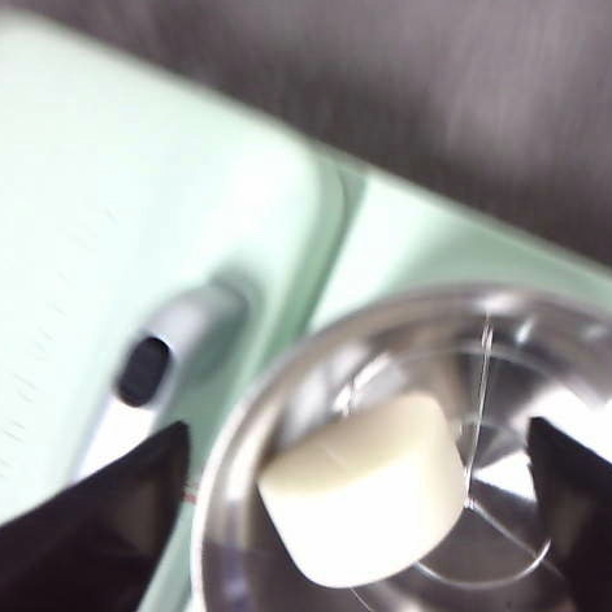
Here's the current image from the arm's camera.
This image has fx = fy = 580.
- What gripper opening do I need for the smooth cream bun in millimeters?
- 58 millimetres
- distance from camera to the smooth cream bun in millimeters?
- 158 millimetres
